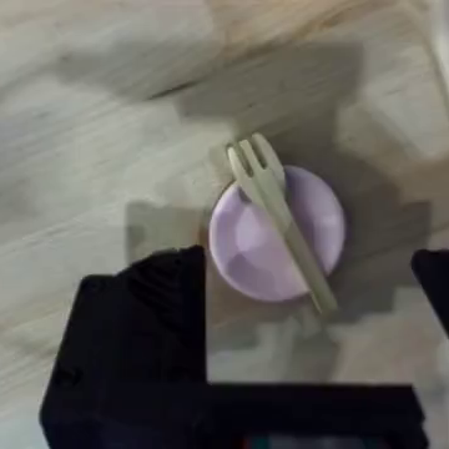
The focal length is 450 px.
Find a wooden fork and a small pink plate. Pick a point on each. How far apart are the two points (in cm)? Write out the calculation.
Wooden fork: pixel (281, 225), depth ≈ 25.2 cm
Small pink plate: pixel (248, 250), depth ≈ 26.7 cm
Difference across the image ≈ 2.2 cm
Depth difference = 26.7 - 25.2 = 1.5 cm
Straight-line distance = √(difference across the image² + depth difference²) = √(2.2² + 1.5²) = 2.7 cm
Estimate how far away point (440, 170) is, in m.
0.273
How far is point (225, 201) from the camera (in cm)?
25.3
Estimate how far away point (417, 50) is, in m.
0.256
